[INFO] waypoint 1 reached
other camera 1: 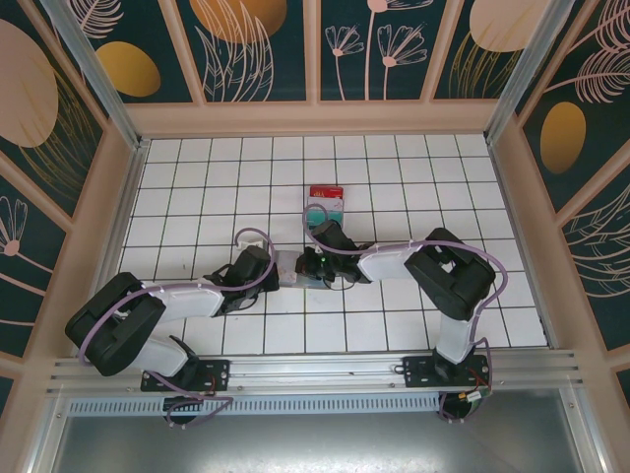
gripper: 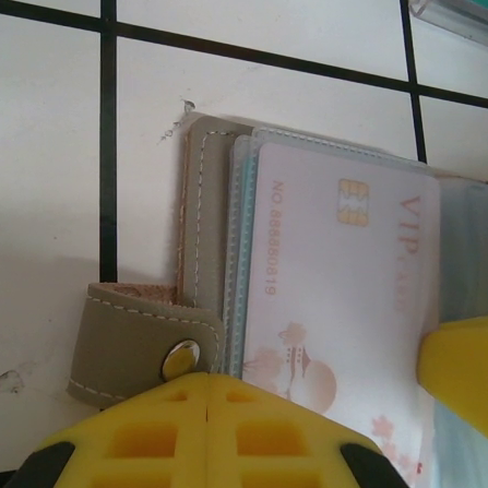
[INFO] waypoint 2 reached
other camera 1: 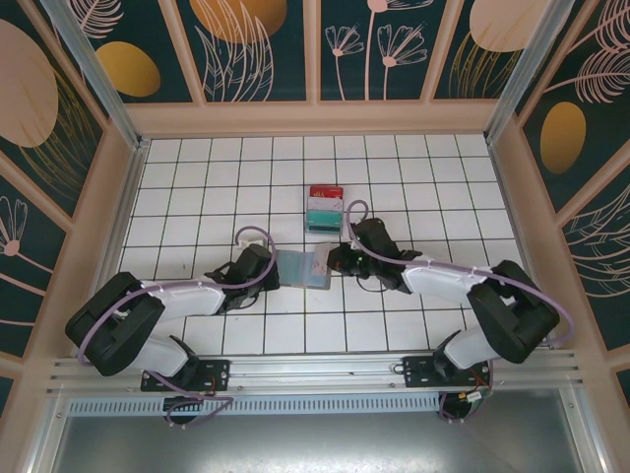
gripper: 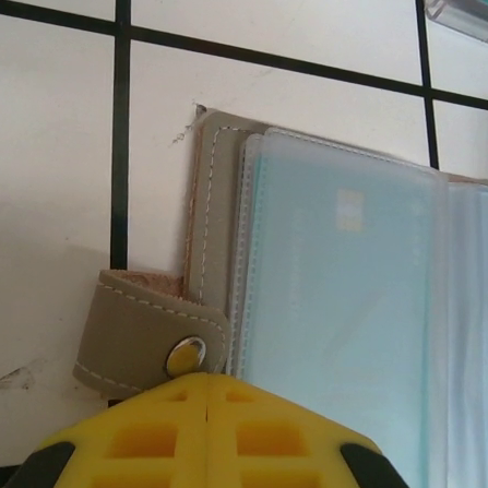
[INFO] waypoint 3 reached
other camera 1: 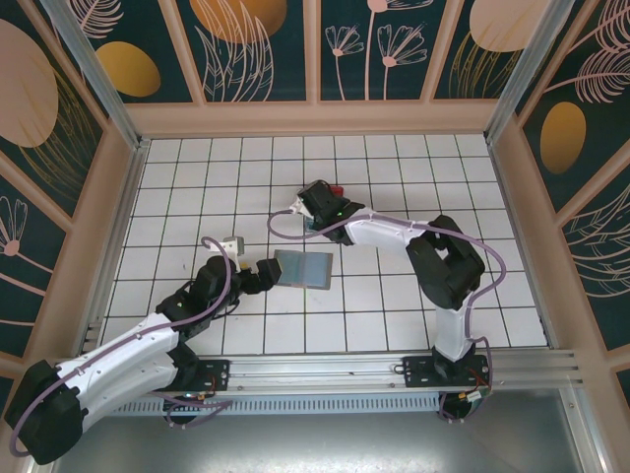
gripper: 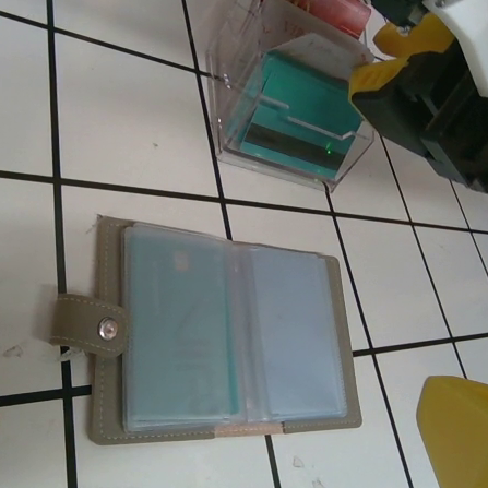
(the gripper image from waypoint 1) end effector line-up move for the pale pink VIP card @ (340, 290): Right: 3.2 cm, up: 1.4 cm.
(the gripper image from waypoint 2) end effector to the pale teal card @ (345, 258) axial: 2.8 cm.
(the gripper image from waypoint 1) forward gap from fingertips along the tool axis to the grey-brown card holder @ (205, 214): 2.7 cm.
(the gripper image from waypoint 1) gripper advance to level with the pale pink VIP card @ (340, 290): 1.9 cm.
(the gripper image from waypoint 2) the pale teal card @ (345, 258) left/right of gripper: Right.
